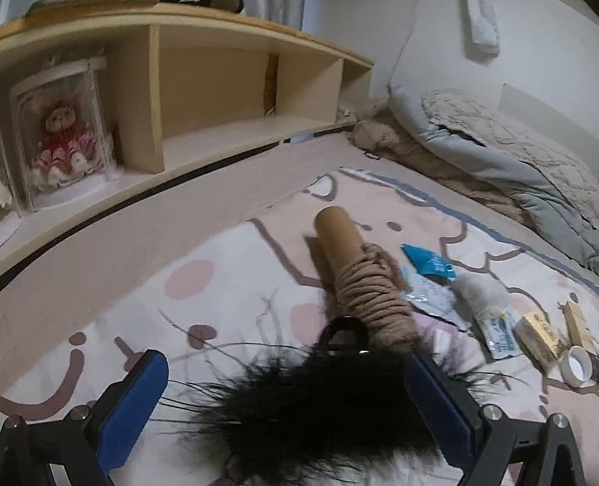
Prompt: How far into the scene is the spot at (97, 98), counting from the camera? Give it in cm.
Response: 30.0 centimetres.

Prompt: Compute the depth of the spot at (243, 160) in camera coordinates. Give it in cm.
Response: 53.5 centimetres.

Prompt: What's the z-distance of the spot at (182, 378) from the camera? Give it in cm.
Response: 15.0 centimetres.

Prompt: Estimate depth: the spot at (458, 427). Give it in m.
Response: 0.059 metres.

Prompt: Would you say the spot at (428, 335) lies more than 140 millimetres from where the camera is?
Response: Yes.

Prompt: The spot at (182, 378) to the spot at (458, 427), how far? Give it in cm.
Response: 15.4 centimetres.

